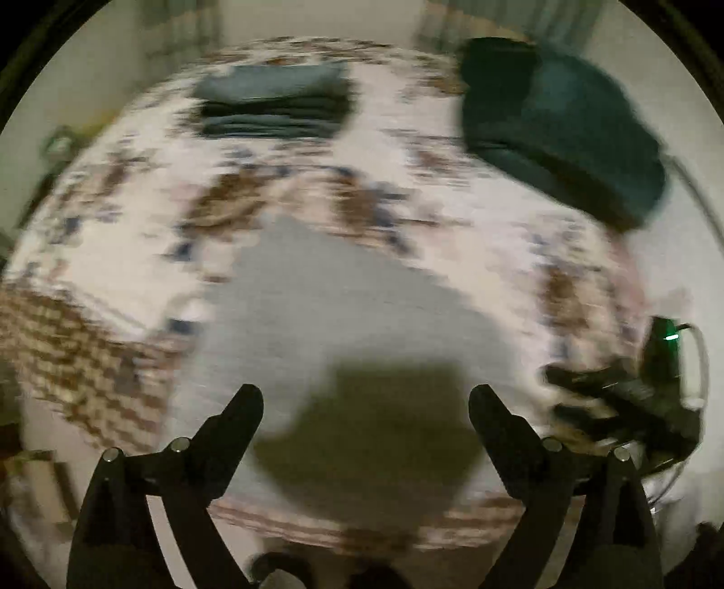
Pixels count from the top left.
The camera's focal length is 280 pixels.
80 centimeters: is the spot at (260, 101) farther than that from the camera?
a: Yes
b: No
b
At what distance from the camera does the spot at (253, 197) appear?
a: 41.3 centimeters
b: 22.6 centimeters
a
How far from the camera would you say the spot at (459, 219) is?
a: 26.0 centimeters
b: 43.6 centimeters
b
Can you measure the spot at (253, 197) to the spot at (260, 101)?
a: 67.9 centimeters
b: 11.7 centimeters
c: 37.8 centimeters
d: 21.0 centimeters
d
